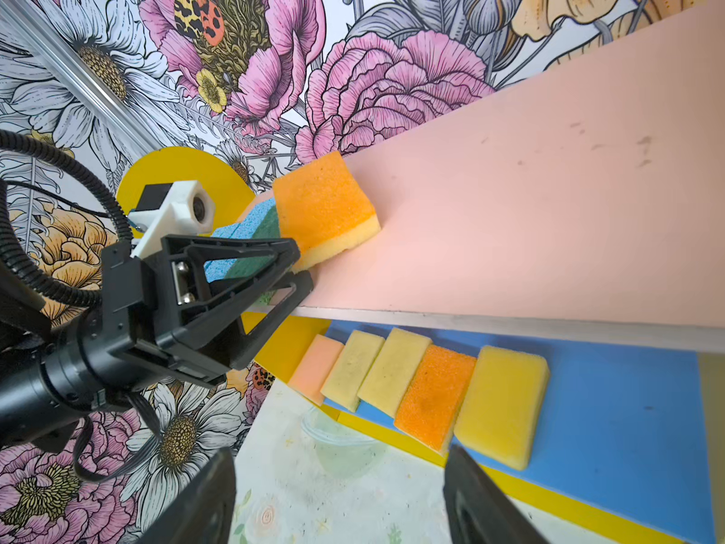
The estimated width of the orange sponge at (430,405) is 68 mm.
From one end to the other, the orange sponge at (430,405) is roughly 113 mm.
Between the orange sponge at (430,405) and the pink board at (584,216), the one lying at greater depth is the orange sponge.
